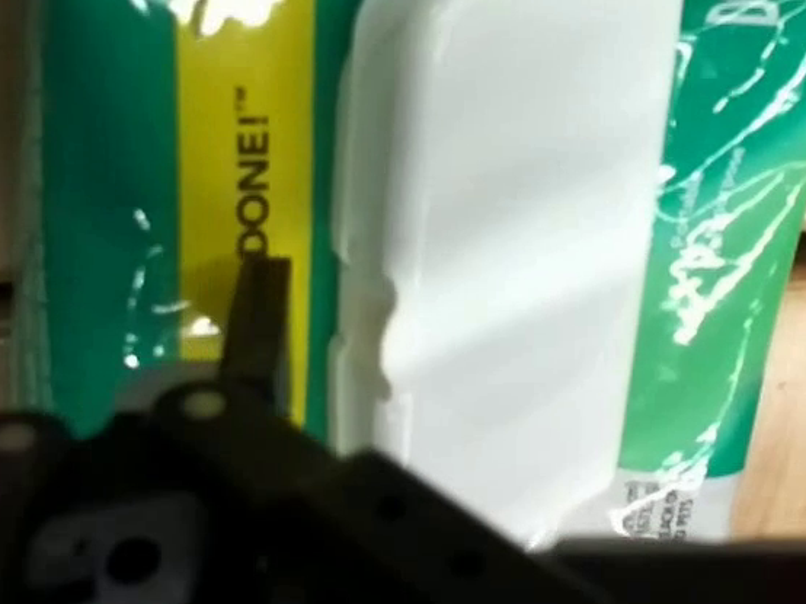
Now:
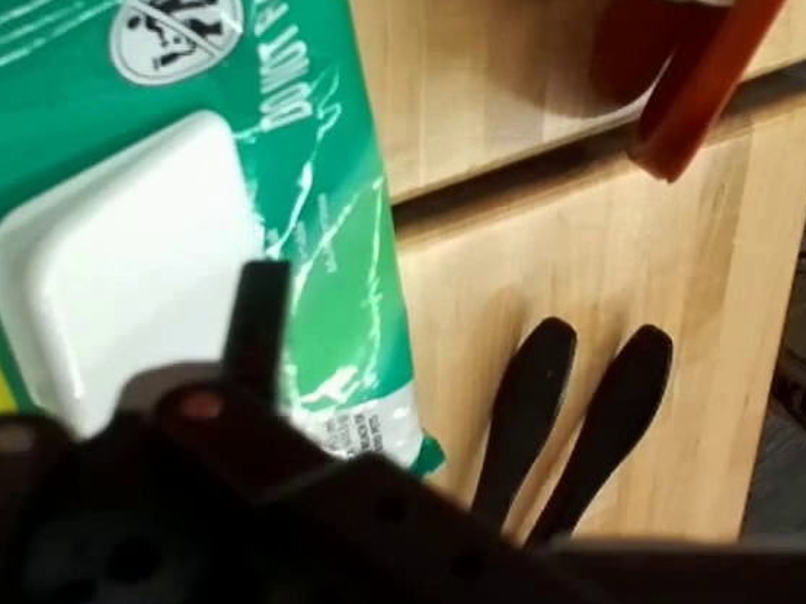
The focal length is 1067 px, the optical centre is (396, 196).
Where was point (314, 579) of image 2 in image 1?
on the gripper
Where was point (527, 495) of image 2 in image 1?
out of view
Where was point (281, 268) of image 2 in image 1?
moved
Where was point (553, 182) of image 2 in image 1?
out of view
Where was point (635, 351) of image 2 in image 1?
out of view
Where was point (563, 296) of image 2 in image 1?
out of view
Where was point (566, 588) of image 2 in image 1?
on the gripper
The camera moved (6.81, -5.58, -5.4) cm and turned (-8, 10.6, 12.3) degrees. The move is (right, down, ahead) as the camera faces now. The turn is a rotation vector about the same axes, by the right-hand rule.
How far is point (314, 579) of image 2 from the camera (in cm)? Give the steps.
In image 1: it moves with the camera, so can't triangulate
Estimated depth: about 9.0 cm
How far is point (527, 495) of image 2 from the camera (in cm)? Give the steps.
In image 1: out of view, so can't triangulate
Estimated depth: about 44.5 cm
